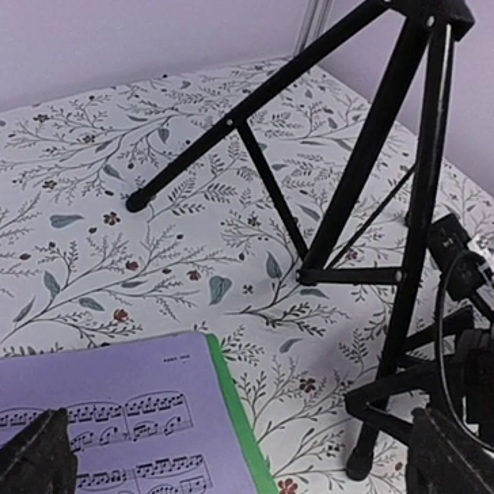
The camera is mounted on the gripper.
[request] Say someone nudges the page straight toward the middle of the picture. Would it slide left or right? Answer in JSON.
[reply] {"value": "right"}
[request] Suppose a robot must pull the page, not push it, so it lines up with the image centre. Which side of the page should the gripper hold, right or left? Answer in JSON.
[reply] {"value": "right"}
